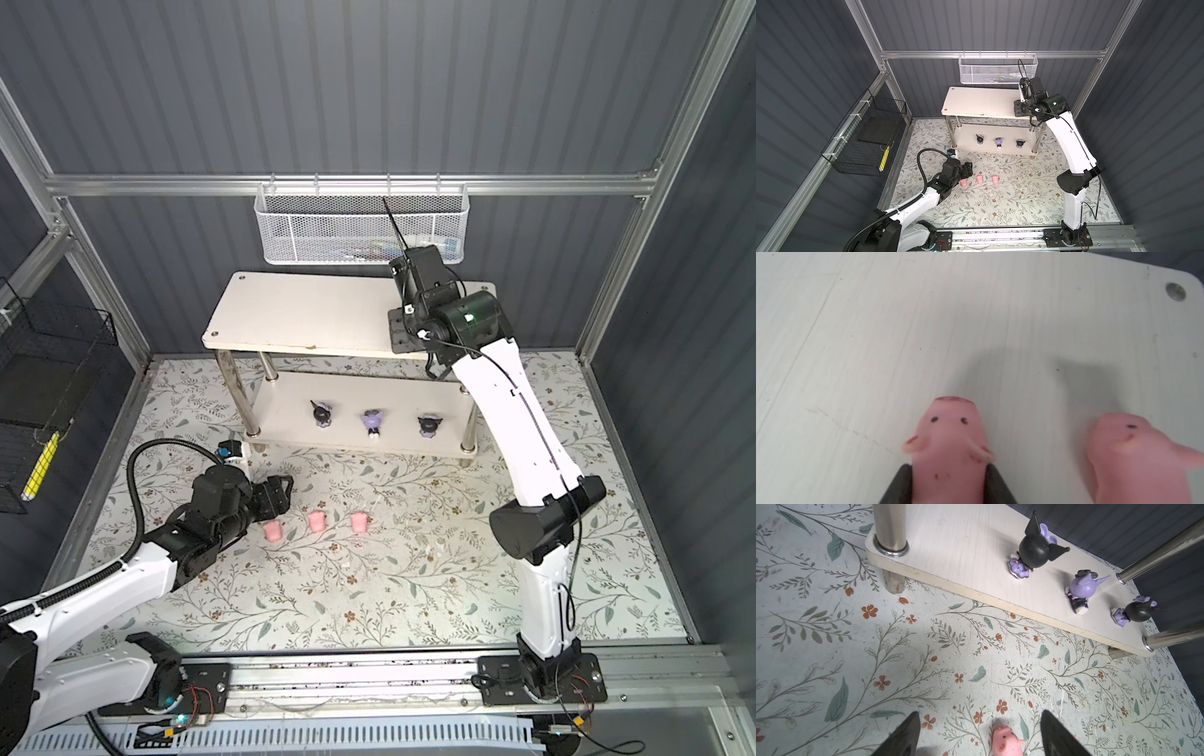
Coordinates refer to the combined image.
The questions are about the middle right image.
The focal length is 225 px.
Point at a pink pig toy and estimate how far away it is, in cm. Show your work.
Pixel: (950, 436)
Endpoints: (913, 481), (985, 468)
Size in the image = √((985 - 913)² + (481 - 468)²) = 73 px
Actual size ≈ 2.6 cm
Distance from the camera = focal length × actual size / size in the image = 225 × 2.6 / 73 = 8.0 cm
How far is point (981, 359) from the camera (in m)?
0.126
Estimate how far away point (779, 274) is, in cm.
14.5
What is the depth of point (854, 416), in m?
0.113
